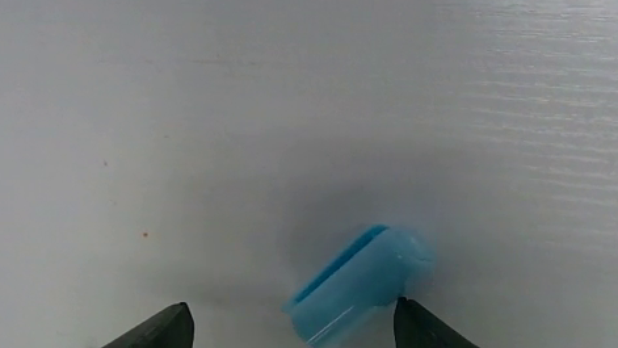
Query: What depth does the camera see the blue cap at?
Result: That's 0.145 meters.
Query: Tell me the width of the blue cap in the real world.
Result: Looks like 0.020 meters.
